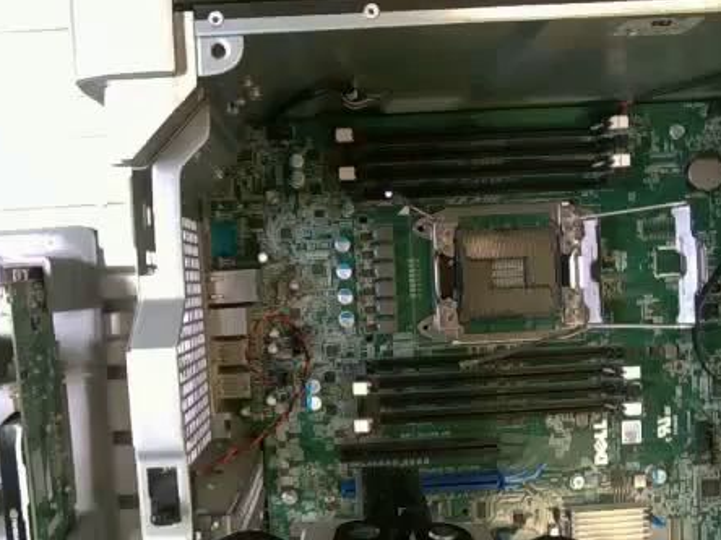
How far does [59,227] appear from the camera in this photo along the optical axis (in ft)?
1.213

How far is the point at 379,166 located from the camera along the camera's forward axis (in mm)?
361

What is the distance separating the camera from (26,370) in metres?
0.301

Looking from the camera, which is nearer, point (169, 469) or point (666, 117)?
point (169, 469)

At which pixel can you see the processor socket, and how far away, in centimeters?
(499, 274), 36.4 centimeters

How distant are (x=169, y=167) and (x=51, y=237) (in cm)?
18.4

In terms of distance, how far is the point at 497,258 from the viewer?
36.4cm

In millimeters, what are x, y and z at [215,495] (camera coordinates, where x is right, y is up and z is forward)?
(-63, -98, 268)

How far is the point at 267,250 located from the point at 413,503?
248 millimetres

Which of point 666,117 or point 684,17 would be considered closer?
point 684,17

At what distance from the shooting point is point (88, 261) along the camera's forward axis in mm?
374

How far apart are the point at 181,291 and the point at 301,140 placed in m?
0.164

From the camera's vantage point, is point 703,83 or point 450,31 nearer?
point 450,31

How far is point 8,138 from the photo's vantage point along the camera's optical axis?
1.246 feet

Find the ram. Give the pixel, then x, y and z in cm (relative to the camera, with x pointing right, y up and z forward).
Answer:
(33,412), at (-16.1, -7.0, 30.4)

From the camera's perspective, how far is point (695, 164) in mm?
368

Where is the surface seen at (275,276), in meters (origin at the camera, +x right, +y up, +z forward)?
(-0.048, -0.004, 0.362)

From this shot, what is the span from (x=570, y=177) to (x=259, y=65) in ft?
0.637

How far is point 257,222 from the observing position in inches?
14.28
